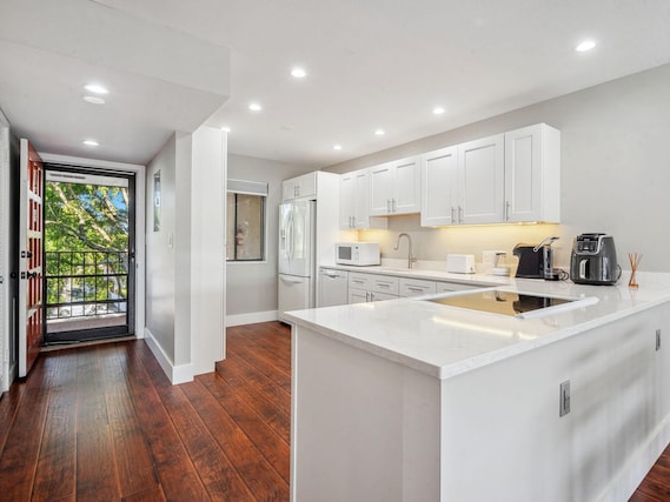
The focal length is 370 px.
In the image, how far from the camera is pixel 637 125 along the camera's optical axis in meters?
2.55

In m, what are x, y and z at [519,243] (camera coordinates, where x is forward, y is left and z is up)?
(3.27, -1.67, 0.06)

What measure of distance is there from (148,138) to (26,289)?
164cm

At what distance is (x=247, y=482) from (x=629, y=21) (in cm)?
318

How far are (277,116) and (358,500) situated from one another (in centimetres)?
330

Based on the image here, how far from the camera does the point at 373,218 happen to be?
466 centimetres

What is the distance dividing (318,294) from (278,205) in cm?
161

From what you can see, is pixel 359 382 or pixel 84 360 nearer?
pixel 359 382

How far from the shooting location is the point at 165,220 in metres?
3.62

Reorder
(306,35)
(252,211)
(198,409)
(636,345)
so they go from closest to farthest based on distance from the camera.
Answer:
(636,345)
(306,35)
(198,409)
(252,211)

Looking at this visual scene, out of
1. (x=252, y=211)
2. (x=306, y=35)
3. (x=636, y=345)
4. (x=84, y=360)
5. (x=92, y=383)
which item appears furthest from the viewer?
(x=252, y=211)

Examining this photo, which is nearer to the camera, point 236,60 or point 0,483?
point 0,483

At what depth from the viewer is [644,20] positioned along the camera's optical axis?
1.97 metres

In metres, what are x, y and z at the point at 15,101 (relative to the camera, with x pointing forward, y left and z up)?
(2.55, 2.10, 0.99)

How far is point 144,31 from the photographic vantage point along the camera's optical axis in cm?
209

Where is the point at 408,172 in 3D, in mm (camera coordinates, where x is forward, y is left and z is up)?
(4039, -806, 865)

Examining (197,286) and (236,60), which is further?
(197,286)

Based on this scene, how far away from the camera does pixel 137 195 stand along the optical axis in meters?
4.60

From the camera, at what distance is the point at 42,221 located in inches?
163

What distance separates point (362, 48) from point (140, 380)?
3144 millimetres

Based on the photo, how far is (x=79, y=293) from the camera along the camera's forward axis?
188 inches

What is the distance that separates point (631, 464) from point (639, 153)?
2.04 meters

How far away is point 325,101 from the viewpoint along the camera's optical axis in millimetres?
3235
